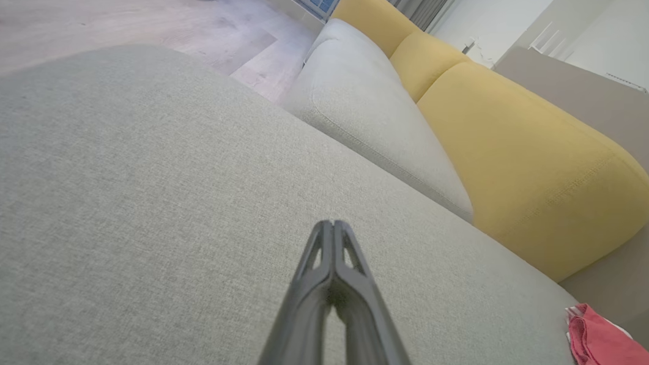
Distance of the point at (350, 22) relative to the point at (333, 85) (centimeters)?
About 201.0 centimeters
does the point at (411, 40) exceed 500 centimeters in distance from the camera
No
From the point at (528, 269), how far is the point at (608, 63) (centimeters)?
About 143.1 centimeters
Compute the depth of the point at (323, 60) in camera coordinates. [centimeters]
About 101.0 centimeters
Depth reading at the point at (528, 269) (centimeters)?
About 55.5 centimeters
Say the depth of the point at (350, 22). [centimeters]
About 247.3 centimeters
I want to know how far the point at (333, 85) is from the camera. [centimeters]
About 78.8 centimeters
